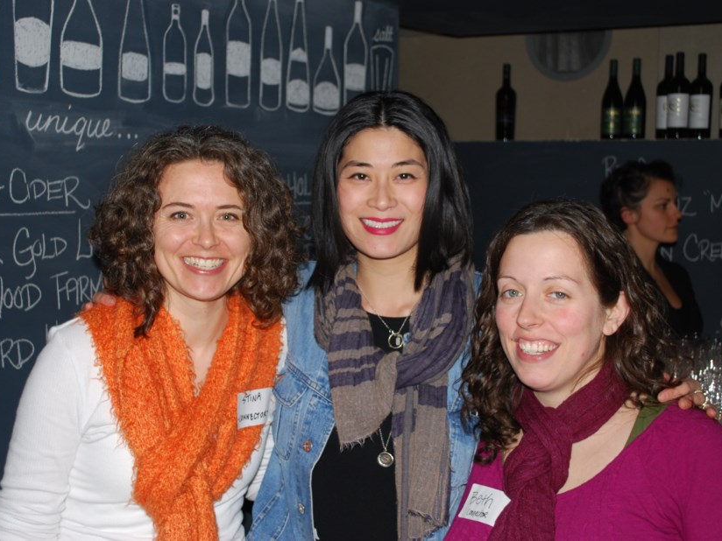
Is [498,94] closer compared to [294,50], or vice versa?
[294,50]

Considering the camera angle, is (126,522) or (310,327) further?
(310,327)

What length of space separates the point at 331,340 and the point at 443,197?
463mm

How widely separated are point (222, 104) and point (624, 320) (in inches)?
98.3

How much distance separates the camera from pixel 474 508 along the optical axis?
169 centimetres

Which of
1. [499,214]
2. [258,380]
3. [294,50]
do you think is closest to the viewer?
[258,380]

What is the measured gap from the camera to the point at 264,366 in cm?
205

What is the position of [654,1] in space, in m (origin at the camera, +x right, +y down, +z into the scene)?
(1.59, -1.46, 4.25)

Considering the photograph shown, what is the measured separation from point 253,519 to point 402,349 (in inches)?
23.6

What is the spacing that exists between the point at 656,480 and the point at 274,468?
1009 millimetres

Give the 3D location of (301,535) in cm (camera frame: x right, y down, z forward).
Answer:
(-15, 65, 194)

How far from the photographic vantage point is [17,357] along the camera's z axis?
280cm

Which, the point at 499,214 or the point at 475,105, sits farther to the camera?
the point at 475,105

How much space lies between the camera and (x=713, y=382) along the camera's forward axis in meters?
2.39

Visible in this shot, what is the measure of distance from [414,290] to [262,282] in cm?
40

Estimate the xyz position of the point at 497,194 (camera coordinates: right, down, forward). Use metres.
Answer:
(0.93, -0.51, 5.35)

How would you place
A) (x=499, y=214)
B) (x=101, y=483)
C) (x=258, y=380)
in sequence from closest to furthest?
(x=101, y=483) < (x=258, y=380) < (x=499, y=214)

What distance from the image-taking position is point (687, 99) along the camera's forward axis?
4.75 meters

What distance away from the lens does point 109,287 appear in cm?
189

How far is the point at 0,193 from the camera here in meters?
2.69

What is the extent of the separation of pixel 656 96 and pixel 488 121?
1.38 meters

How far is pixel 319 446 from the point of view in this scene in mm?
1936

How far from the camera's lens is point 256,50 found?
3818 mm
